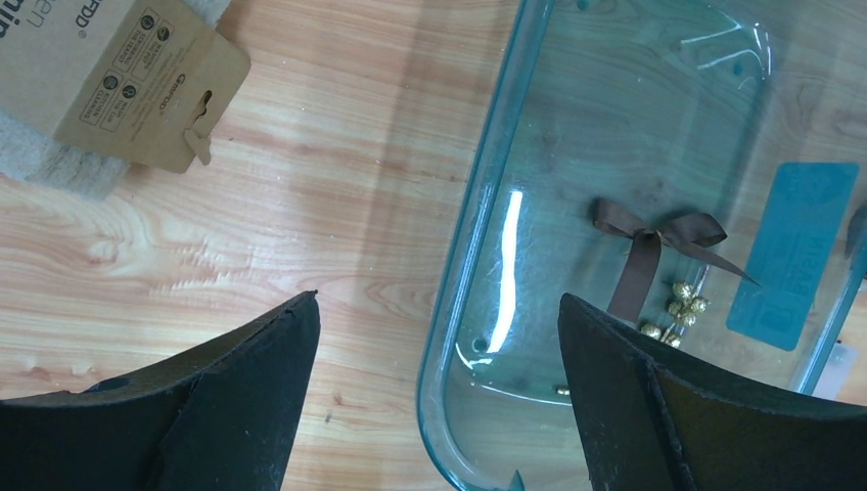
Suppose a person claims the cardboard-labelled pack @ (122, 74) is farther from the lens than the brown bow @ (690, 232). Is that person right or wrong? wrong
If the gripper ignored the item closer to the image's top edge, which of the cardboard-labelled pack @ (122, 74) or the brown bow @ (690, 232) would it pick? the brown bow
Applying a synthetic depth-of-field filter focused right near the lens, which would lose less detail, the brown bow @ (690, 232) or the cardboard-labelled pack @ (122, 74)? the cardboard-labelled pack
If a horizontal line sweeps down the photo from its top edge, which would it touch first, the brown bow @ (690, 232) or the cardboard-labelled pack @ (122, 74)? the cardboard-labelled pack
Which direction, right or left, do you sweep the brown bow @ (690, 232) to get it farther from the gripper, as the camera sees it? right
Sweeping the glittery gold ball @ (681, 288) away from the cardboard-labelled pack @ (122, 74) means moving it which way in the image, left or right? right
